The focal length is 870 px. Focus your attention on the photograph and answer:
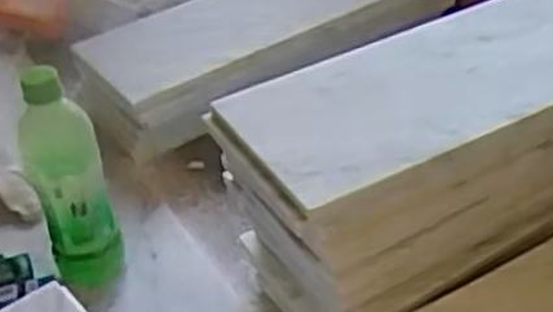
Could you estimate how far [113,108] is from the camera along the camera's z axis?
0.95m

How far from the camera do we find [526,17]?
0.73m

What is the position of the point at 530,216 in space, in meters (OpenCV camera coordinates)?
(0.203, 0.049, 0.687)

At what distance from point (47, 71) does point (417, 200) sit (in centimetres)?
32.3

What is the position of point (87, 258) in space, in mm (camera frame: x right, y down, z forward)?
(-167, 90, 782)

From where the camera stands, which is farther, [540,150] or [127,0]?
[127,0]

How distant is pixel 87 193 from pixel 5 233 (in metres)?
0.16

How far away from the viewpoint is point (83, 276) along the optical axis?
79.1cm

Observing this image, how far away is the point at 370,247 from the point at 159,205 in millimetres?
364

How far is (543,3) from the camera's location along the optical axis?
735 mm

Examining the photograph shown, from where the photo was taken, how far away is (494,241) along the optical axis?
67.9 cm

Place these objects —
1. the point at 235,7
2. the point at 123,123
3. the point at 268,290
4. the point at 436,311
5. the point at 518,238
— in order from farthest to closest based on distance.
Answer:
the point at 235,7, the point at 123,123, the point at 268,290, the point at 518,238, the point at 436,311

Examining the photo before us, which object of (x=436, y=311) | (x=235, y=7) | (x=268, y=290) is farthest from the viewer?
(x=235, y=7)

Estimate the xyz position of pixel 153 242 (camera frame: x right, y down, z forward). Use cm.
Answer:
(-11.6, 8.2, 83.1)

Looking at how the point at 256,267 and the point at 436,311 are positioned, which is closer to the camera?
the point at 436,311

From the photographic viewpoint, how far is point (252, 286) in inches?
30.86

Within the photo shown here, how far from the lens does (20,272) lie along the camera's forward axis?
0.82 metres

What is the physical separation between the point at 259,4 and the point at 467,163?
0.64 m

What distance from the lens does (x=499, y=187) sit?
636mm

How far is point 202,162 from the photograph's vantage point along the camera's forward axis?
0.94 metres

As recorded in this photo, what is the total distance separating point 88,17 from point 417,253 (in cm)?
71.5

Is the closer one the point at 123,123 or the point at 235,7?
the point at 123,123

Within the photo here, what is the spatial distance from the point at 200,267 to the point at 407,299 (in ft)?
0.74
